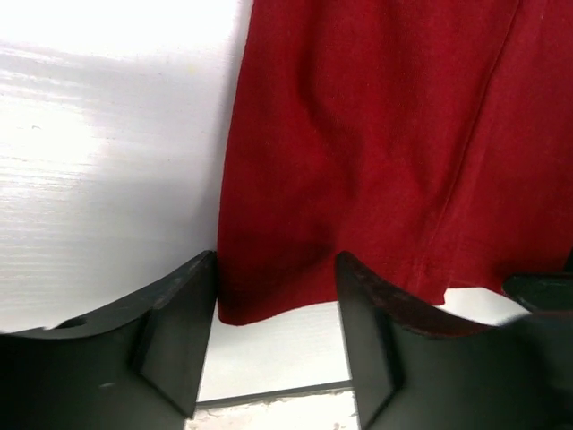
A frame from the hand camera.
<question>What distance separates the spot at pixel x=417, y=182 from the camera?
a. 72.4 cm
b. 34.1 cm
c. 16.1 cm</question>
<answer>c</answer>
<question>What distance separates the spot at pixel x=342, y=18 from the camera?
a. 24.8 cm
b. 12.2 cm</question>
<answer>b</answer>
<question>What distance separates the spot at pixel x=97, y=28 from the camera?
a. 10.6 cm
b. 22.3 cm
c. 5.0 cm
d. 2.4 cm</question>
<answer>a</answer>
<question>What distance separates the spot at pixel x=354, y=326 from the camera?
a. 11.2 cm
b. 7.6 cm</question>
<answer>a</answer>
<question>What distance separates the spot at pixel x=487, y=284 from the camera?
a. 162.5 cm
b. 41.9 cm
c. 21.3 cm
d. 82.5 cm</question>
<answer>c</answer>
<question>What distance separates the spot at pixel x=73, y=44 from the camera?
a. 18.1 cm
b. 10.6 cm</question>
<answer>b</answer>
